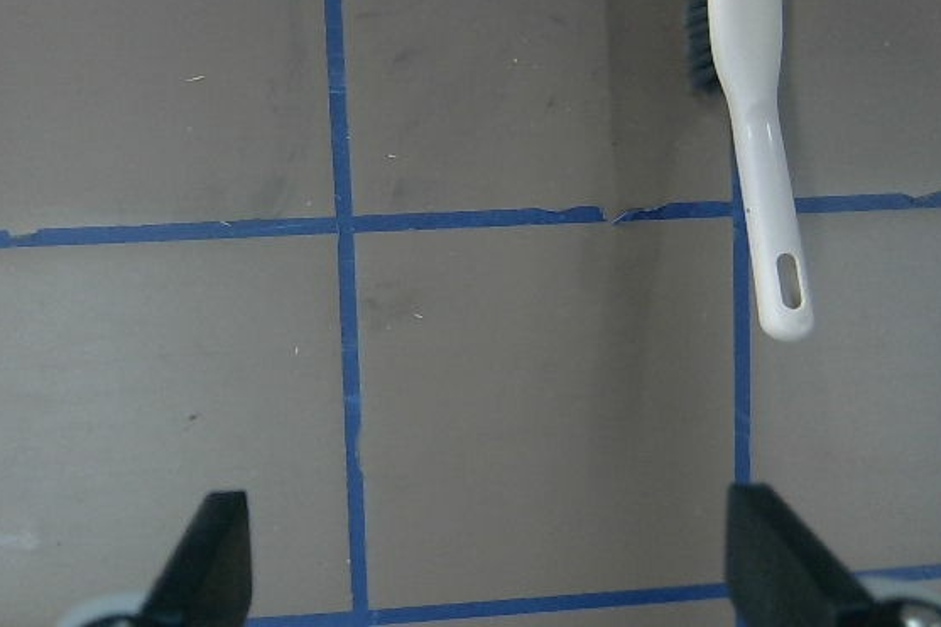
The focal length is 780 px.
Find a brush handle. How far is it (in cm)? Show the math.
Position in the image: (784, 310)
Opposite edges: (755, 103), (789, 340)
Span in pixels = sqrt((789 - 755)^2 + (340 - 103)^2) = 239 px
Physical span ≈ 12.3 cm
Depth = focal length * physical span / span in pixels = 780 * 12.3 / 239 = 40.1 cm
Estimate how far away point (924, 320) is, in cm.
48.2
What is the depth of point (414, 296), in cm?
46.1
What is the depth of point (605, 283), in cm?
46.8
